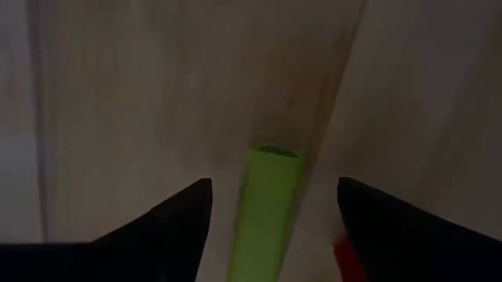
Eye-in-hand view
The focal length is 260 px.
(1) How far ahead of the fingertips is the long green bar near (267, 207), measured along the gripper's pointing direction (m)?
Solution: Roughly 0.009 m ahead of the tips.
